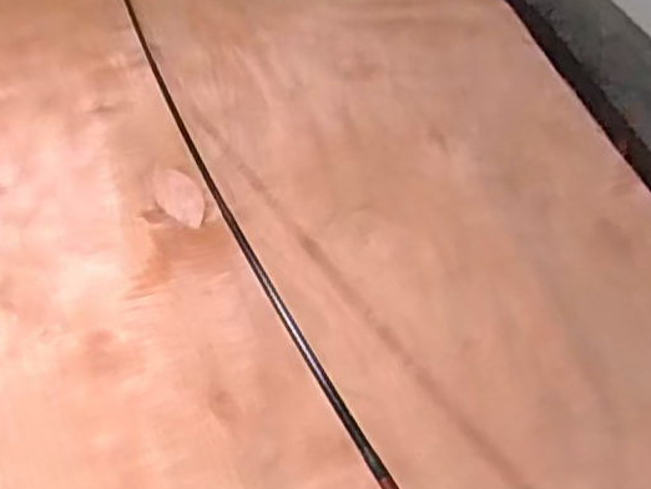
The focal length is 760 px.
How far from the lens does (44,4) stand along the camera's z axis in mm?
1713

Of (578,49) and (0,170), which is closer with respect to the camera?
(0,170)

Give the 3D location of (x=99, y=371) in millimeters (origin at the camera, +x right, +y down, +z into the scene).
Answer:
(-360, 203, 1177)

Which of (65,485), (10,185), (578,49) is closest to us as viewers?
(65,485)

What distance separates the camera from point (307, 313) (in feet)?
4.242

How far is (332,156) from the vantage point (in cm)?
151.2

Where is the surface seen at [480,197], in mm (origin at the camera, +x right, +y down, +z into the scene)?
(298, -86, 1488)

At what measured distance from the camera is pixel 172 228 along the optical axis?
4.544 feet

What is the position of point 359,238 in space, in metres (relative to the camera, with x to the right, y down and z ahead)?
(0.060, -0.006, 1.388)

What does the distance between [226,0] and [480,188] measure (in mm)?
765

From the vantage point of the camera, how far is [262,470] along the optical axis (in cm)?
108.2

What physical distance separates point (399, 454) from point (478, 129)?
2.532ft

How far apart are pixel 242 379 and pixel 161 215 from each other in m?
0.381

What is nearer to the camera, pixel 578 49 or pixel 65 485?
pixel 65 485

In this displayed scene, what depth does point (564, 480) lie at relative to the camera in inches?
43.81

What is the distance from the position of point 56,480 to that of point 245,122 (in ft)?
2.630

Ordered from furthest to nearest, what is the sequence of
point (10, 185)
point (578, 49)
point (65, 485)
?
1. point (578, 49)
2. point (10, 185)
3. point (65, 485)

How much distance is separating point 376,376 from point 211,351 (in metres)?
0.269

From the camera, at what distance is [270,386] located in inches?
46.91

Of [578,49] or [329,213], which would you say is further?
[578,49]

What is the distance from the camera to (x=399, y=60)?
1.724 metres

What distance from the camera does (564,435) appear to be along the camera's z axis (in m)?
1.149

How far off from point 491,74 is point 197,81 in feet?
2.101
